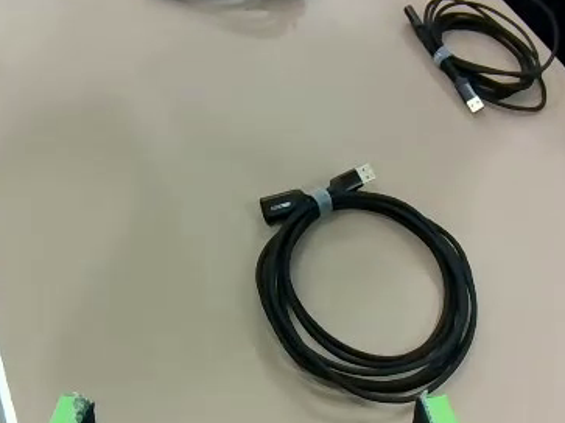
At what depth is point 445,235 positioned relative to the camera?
1.317 ft

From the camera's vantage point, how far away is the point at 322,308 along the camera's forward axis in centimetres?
36.9

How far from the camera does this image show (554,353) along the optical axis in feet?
1.227

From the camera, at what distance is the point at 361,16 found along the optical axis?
1.806ft

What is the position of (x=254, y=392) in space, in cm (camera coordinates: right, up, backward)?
(-1.6, -11.0, -33.3)

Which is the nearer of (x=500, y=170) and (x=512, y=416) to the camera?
(x=512, y=416)

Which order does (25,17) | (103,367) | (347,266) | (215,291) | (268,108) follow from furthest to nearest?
(25,17) → (268,108) → (347,266) → (215,291) → (103,367)

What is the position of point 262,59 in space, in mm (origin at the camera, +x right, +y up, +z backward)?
(-16, 135, -495)

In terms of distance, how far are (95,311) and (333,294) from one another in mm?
158

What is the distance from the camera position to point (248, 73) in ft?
1.581

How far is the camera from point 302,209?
1.282ft

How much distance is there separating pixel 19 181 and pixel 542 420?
415mm

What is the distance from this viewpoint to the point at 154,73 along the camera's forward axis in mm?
470

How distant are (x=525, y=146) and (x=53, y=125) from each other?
0.405 metres

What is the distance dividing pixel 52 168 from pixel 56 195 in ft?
0.083

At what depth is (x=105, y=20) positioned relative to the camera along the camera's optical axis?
50.5 cm

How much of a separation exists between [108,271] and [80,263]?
0.021 metres

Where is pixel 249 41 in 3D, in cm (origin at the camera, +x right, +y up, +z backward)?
(-2.8, 15.7, -50.7)

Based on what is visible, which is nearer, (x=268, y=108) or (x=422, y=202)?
(x=422, y=202)

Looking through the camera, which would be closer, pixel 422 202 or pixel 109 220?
pixel 109 220

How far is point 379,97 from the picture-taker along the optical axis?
1.597 ft

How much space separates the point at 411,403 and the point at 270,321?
0.106 meters

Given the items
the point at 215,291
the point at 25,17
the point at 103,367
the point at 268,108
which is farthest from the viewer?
the point at 25,17
